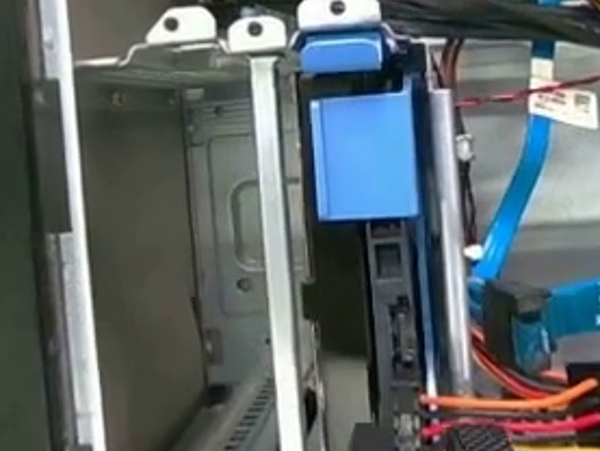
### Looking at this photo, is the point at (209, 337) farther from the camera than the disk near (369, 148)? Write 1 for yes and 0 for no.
1

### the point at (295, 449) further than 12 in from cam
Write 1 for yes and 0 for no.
0

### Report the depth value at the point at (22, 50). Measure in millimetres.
About 175 mm from the camera.

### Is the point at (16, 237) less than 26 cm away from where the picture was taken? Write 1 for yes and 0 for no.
1

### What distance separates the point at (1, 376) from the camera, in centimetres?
18.3 cm, roughly.

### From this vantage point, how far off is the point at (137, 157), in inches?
The point at (137, 157) sits about 11.1 in away.

